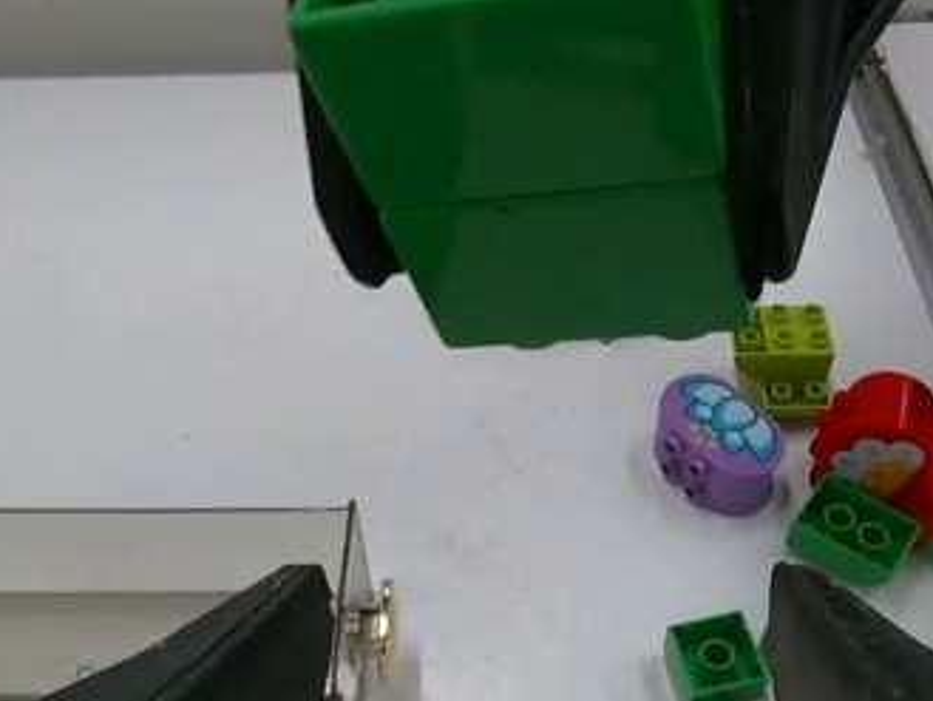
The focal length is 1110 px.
Turn this picture through a full turn: is the purple brick at x=718, y=444 then on the right or left of it?
Answer: right
Which way should a virtual pan shift the view, left or right, so that the purple brick at x=718, y=444 drifts toward the edge?
Answer: left
Rotating the picture 90 degrees counterclockwise, which would sit farther right, the square green brick at x=786, y=344 or the dark green plastic brick at x=710, y=657?
Answer: the dark green plastic brick
